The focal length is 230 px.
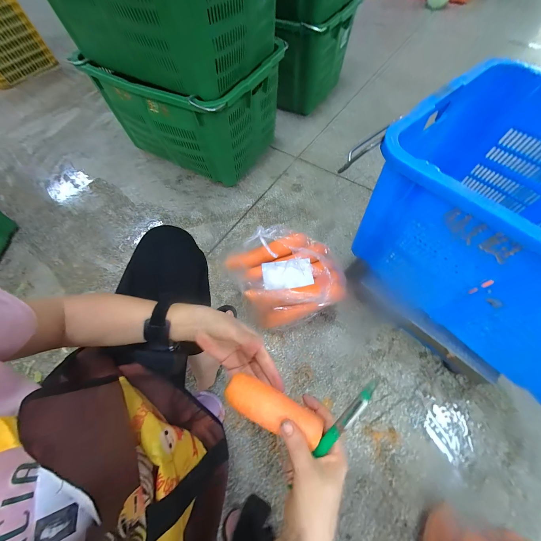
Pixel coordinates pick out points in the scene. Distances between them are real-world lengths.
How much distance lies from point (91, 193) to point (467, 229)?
1.411 metres

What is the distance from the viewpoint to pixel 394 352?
70.2 cm

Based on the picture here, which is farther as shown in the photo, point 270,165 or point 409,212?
point 270,165

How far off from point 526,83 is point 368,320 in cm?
66.9

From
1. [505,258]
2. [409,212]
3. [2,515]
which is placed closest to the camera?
[2,515]

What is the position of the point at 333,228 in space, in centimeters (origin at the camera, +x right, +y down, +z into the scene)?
(24.6, -16.4, 89.9)

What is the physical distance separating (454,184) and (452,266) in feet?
0.575

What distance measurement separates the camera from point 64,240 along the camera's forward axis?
94.8cm

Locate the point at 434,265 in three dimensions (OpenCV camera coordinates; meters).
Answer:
(0.349, -0.011, 0.493)

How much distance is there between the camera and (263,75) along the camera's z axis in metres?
0.784

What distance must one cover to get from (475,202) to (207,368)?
0.642 m

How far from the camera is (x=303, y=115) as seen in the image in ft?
4.023

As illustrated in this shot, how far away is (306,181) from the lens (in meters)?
1.032

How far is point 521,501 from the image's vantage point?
0.551 m

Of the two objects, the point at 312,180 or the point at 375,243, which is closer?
the point at 375,243

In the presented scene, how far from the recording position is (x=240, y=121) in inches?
32.20

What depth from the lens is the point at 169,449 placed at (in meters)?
0.311

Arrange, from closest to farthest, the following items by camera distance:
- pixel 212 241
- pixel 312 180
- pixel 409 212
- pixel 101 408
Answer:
pixel 101 408, pixel 409 212, pixel 212 241, pixel 312 180

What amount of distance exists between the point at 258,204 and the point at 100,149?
927 millimetres

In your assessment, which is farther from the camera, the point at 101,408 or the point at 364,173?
the point at 364,173

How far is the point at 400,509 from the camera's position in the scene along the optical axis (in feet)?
1.795

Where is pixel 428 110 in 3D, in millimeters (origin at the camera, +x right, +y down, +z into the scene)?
(303, -306, 443)

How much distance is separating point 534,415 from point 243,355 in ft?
2.855
